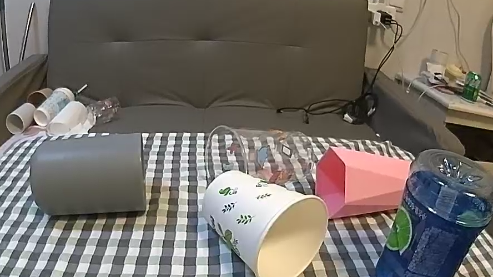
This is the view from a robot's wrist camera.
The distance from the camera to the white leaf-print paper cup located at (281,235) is 26.2 cm.
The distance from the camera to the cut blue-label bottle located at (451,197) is 18.3 cm.
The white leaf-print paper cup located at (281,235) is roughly 6.0 cm across.
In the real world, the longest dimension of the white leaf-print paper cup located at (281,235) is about 9.7 cm.
